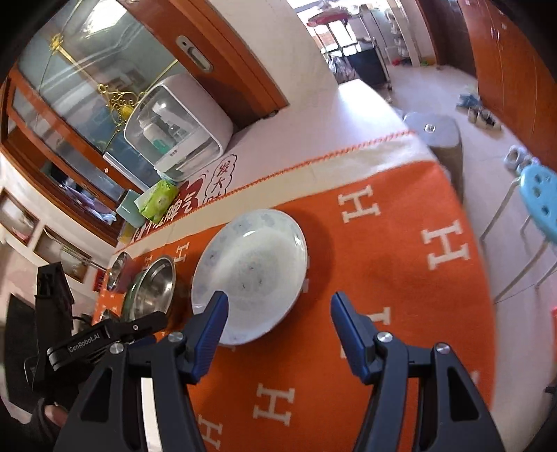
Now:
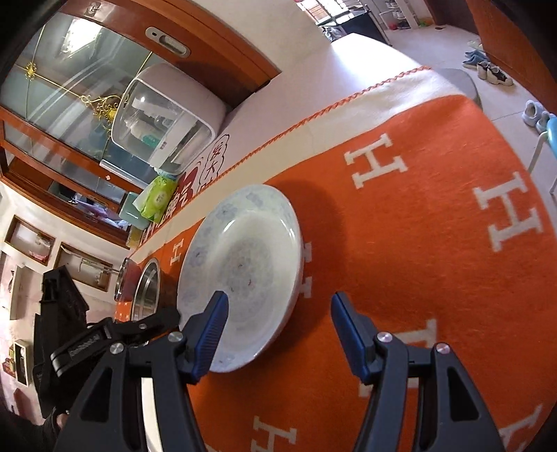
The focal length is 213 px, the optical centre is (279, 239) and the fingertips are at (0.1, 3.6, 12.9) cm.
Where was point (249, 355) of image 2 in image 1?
[255, 334]
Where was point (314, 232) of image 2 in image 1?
[311, 249]
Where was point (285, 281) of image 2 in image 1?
[290, 282]
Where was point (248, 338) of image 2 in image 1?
[255, 321]
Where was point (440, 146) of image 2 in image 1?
[406, 199]
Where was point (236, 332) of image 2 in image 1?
[245, 316]
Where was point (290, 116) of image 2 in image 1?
[296, 153]
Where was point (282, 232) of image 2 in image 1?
[290, 246]
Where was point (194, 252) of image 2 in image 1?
[209, 254]
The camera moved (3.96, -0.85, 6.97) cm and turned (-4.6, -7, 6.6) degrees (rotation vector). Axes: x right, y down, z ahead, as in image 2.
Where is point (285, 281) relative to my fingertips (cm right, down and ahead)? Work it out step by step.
Match in image 1: (290, 282)
Lens distortion: small
With the camera's turn undone = (290, 282) rotated by (4.6, 7, -6.6) degrees = (320, 262)
Disparity in x = 320 − 285 = 35 px
Pixels from centre = 320 − 279 = 41 px
Depth = (focal length × move right − pixels from centre × move ahead) / disparity = (213 × 3.96 − 41 × 6.97) / 35 = (843.48 − 285.77) / 35 = 557.71 / 35 = 15.9 cm
Right of the camera = (x − centre x) × depth / focal length = (285 − 279) × 15.9 / 213 = 0.4 cm
Down from the camera = (y − centre y) × depth / focal length = (281 − 239) × 15.9 / 213 = 3.1 cm
From the fingertips = (right, down, depth) − fingertips = (0.4, 3.1, 15.9) − (0.1, 3.6, 12.9) = (0.3, -0.5, 3.0) cm
Would the fingertips close on that exact spot? no
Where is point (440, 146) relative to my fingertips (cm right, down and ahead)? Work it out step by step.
Match in image 1: (406, 199)
Lens distortion: too large to triangulate
Depth by eye ≈ 11.5 cm
Right of the camera ≈ 12.2 cm
Down from the camera ≈ -7.1 cm
From the fingertips = (right, down, depth) − fingertips = (12.2, -7.1, 11.5) − (0.1, 3.6, 12.9) = (12.1, -10.7, -1.4) cm
Would the fingertips close on that exact spot? no
